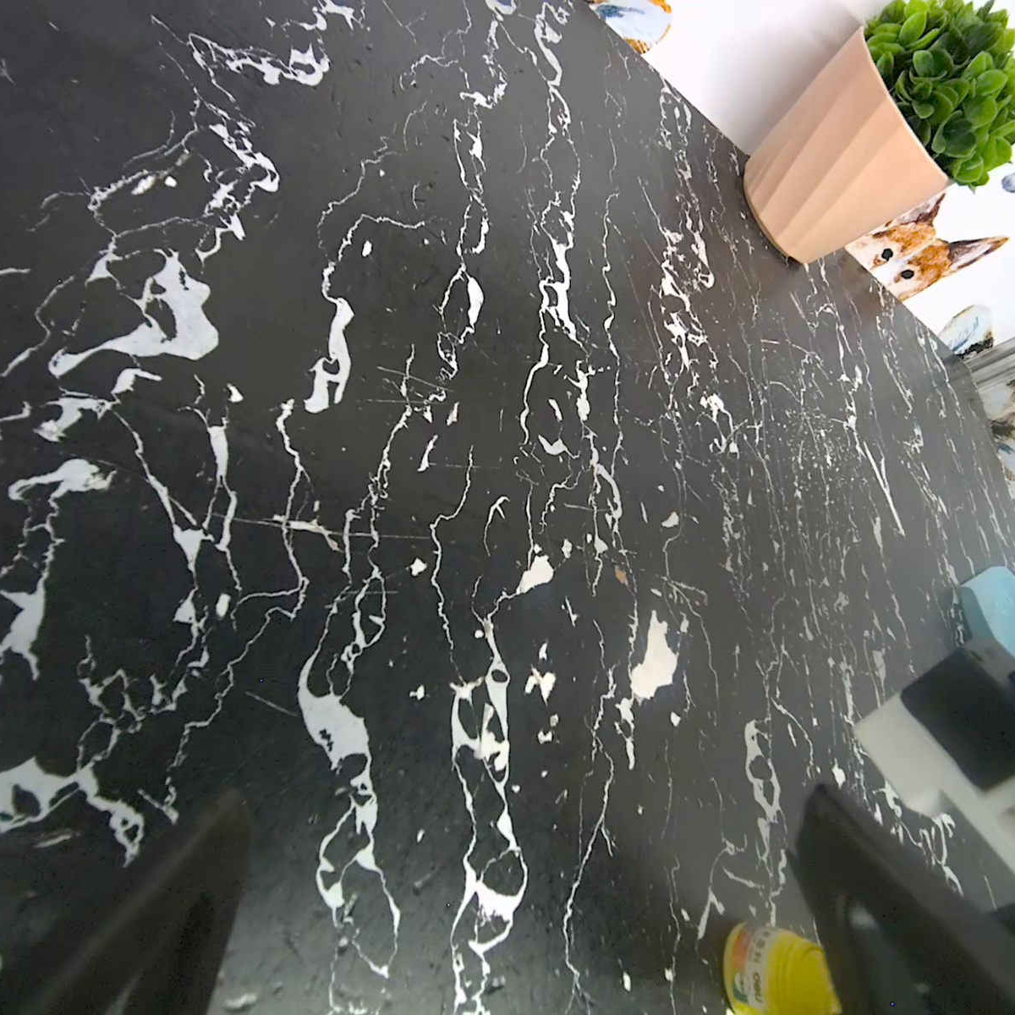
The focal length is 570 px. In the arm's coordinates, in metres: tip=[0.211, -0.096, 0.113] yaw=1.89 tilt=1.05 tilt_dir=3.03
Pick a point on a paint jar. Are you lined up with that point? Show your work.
Paint jar: pixel (778, 981)
Where the gripper would land if lowered vertically: (329, 799)
Error right in the image ~ 0.173 m
Error up in the image ~ -0.062 m
Image right, in the arm's axes = (cos(yaw), sin(yaw)) = (cos(1.89), sin(1.89)) = (-0.314, 0.949)
Image up, in the arm's axes = (-sin(yaw), cos(yaw)) = (-0.949, -0.314)
Move = error right * image right + error up * image up = 0.173 * (-0.314, 0.949) + (-0.062) * (-0.949, -0.314) = (0.005, 0.184) m
Goal = tip + move = (0.211, -0.096) + (0.005, 0.184) = (0.216, 0.088) m
Distance to move = sqrt(0.005**2 + 0.184**2) = 0.184 m
Lined up (within 0.02 m)? 0.184 >= 0.02, so no
